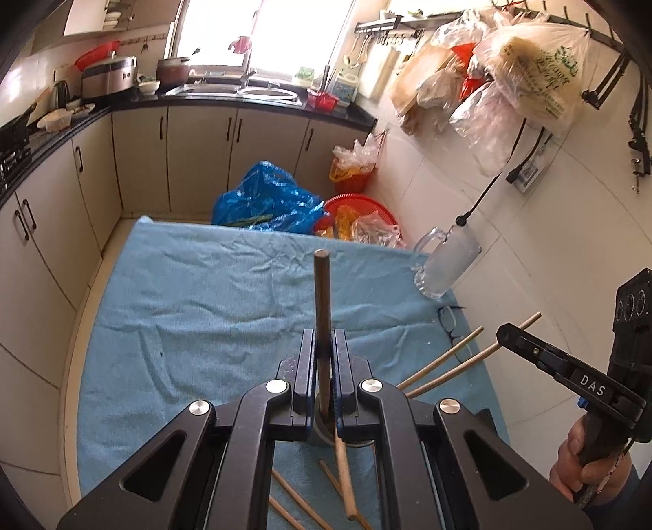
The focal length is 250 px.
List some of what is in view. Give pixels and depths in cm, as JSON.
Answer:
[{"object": "plain blue cloth", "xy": [228, 294], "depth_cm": 36.4}, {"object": "blue-cloth-covered worktop", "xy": [203, 301], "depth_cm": 34.1}]

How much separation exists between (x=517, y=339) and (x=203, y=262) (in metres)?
0.430

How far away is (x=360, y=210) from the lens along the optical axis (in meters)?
0.923

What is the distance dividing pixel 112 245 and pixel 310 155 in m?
1.270

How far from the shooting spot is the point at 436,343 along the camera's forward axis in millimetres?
427

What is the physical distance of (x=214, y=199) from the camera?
132.0 cm

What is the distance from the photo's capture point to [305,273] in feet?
1.449

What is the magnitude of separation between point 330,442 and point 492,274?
1.916ft

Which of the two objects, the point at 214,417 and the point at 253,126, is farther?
the point at 253,126

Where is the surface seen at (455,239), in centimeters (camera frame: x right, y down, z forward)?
(24.3, -6.1, 41.9)

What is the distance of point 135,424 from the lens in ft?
0.633

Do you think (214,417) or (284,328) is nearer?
(214,417)

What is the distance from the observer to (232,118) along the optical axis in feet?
3.259

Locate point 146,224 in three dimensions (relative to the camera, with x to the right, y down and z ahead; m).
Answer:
(-0.347, -0.092, 0.393)

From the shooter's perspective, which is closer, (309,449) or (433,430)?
(433,430)

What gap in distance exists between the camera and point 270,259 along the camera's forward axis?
0.437 m

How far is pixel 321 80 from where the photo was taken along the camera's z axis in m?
1.309

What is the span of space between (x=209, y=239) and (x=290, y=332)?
0.226 metres
